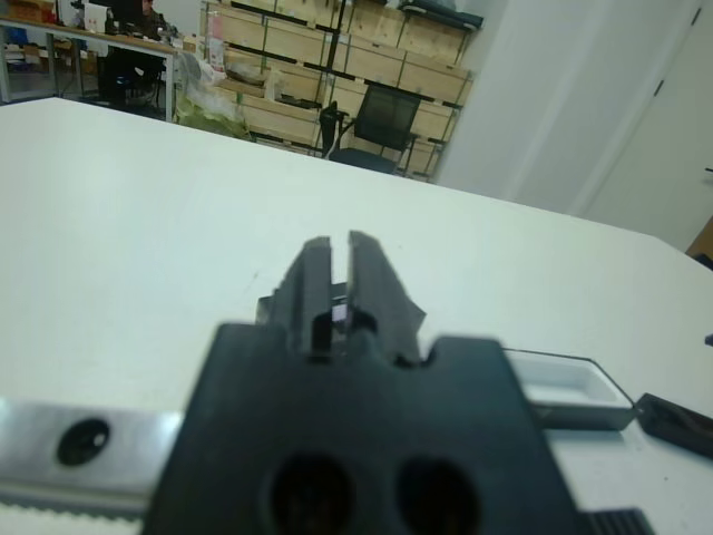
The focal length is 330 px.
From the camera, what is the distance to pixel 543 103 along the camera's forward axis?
2201 mm

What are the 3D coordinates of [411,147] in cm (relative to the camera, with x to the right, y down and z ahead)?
(58.4, -95.2, 257.1)

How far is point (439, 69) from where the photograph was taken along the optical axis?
2.38 meters

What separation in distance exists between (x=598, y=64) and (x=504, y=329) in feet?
8.86

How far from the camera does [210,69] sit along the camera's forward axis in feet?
7.47

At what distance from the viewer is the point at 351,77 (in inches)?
96.67

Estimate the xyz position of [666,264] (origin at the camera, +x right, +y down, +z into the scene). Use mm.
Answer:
(626, -9, 611)

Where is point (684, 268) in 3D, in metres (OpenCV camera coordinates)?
(0.676, -0.003, 0.621)

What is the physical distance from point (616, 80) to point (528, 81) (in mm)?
542

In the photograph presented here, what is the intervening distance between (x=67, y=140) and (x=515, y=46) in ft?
8.53

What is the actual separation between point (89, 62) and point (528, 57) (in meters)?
3.74

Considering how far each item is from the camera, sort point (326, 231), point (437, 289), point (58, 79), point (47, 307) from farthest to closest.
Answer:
point (58, 79) > point (326, 231) > point (437, 289) > point (47, 307)

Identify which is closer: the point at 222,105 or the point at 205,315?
the point at 205,315

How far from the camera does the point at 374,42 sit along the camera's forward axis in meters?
2.37

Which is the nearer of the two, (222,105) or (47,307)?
(47,307)

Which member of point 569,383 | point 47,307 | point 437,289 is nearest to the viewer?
point 47,307

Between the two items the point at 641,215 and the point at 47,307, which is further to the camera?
the point at 641,215

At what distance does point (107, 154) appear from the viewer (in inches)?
16.79

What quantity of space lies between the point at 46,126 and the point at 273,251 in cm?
42.9

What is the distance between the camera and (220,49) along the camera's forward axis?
8.028 feet

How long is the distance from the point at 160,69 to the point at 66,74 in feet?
3.21

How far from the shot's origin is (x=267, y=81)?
2456 millimetres

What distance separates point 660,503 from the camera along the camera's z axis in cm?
17.7
